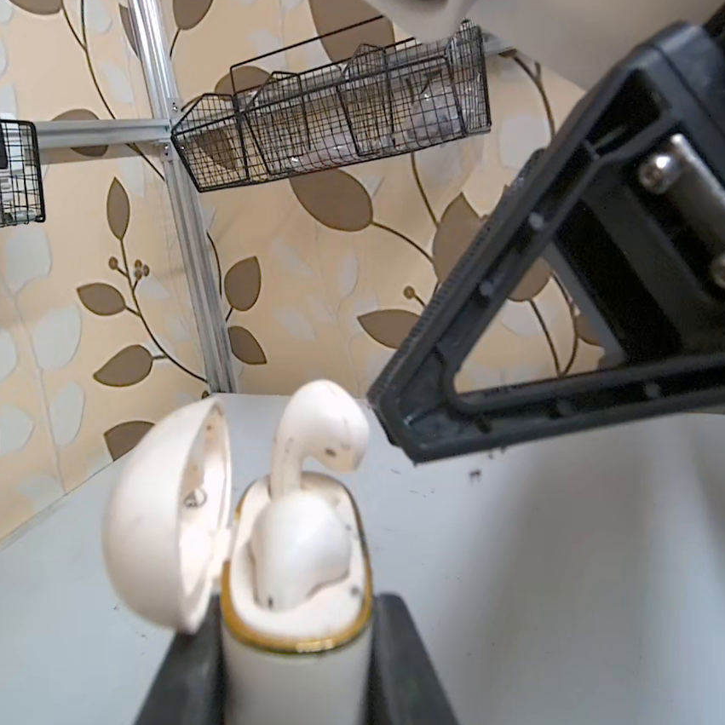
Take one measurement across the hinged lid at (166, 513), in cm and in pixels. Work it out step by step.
Actual size ≈ 3.0 cm
Edge pixels: (163, 625), (169, 415)
Size in the image = sqrt((169 - 163)^2 + (625 - 415)^2) = 210 px
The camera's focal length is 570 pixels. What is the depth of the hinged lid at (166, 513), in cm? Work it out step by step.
Distance from the camera = focal length * actual size / size in the image = 570 * 3.0 / 210 = 8.1 cm
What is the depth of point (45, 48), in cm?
75.4
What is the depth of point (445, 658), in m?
0.377
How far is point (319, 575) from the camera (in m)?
0.078
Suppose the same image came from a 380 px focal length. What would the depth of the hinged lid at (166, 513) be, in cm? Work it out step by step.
Distance from the camera = focal length * actual size / size in the image = 380 * 3.0 / 210 = 5.4 cm
